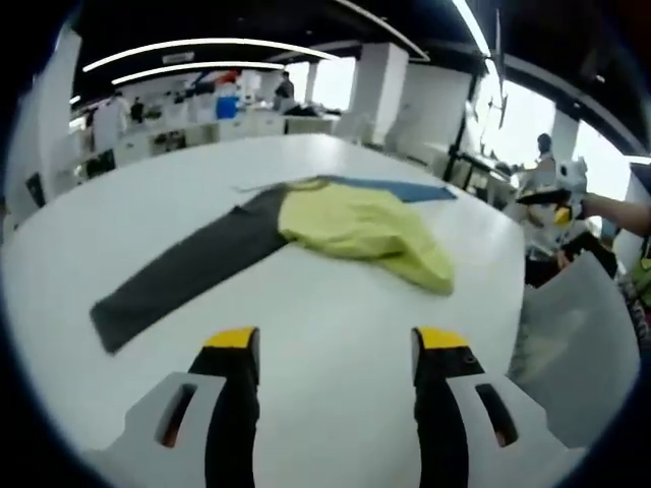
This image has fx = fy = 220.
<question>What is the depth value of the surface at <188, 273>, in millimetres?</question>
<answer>233</answer>
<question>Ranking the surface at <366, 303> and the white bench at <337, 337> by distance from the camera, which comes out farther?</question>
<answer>surface at <366, 303></answer>
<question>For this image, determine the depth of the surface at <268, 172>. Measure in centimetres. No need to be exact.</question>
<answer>56</answer>
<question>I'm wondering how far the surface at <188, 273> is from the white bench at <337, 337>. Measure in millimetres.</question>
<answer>202</answer>
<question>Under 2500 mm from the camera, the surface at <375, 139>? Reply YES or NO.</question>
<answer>NO.</answer>
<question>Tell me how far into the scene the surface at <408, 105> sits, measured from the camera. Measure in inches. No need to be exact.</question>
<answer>162</answer>
